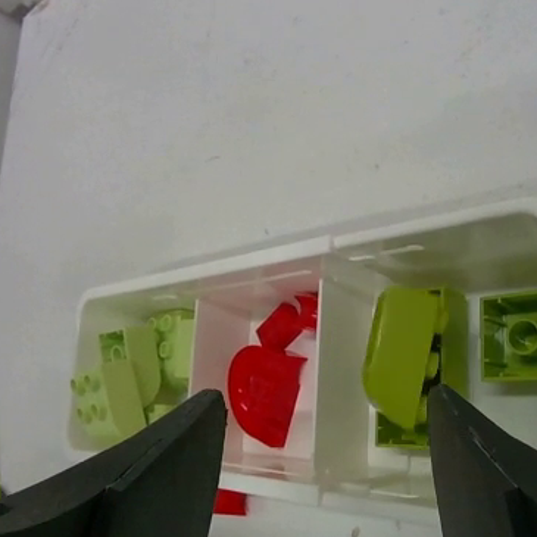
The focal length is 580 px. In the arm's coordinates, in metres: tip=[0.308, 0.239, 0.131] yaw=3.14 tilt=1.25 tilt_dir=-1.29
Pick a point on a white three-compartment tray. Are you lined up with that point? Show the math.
White three-compartment tray: at (508, 246)
Going straight down, the gripper lands at: (509, 428)
Gap right in the picture: about 0.024 m
Gap up in the picture: about 0.056 m
Picture right, in the arm's axes = (cos(yaw), sin(yaw)) = (cos(3.14), sin(3.14)) = (-1.000, 0.002)
Picture up, in the arm's axes = (-sin(yaw), cos(yaw)) = (-0.002, -1.000)
Move = gap right * picture right + gap up * picture up = 0.024 * (-1.000, 0.002) + 0.056 * (-0.002, -1.000) = (-0.024, -0.056) m
New position = tip + move = (0.308, 0.239) + (-0.024, -0.056) = (0.284, 0.183) m
Length of the move = sqrt((-0.024)^2 + (-0.056)^2) = 0.061 m
Lined up (within 0.02 m)? 0.061 >= 0.02, so no
